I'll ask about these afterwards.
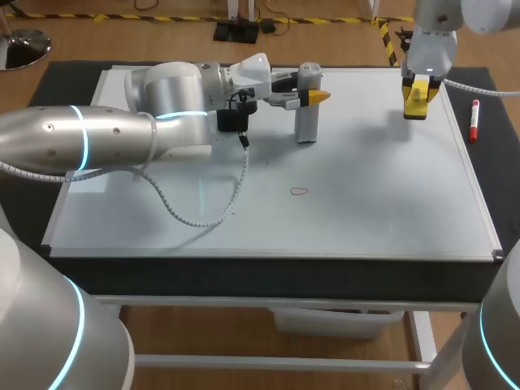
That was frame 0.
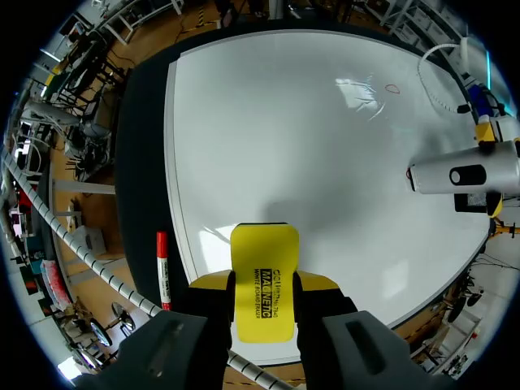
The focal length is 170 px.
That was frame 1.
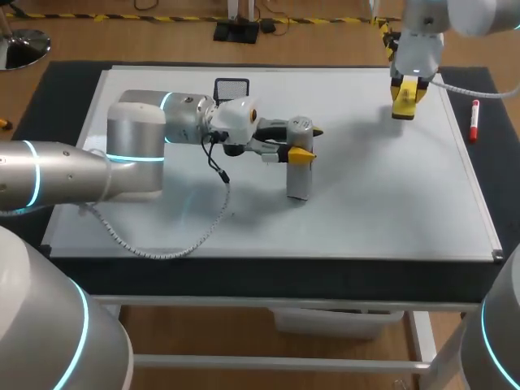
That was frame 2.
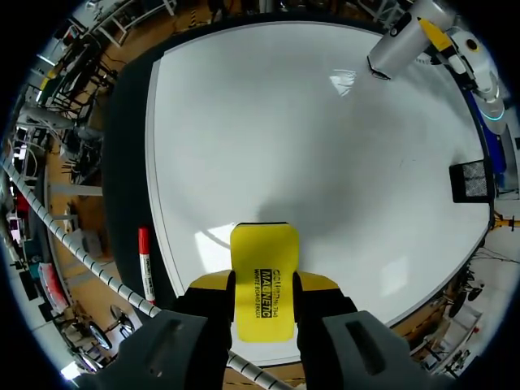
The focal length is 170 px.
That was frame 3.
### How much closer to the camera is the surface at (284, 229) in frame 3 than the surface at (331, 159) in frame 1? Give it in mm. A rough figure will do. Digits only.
85

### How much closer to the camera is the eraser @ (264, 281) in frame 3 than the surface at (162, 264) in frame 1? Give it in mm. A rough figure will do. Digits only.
94

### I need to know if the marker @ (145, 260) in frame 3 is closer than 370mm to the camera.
Yep

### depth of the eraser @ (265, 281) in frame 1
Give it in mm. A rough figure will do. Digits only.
105

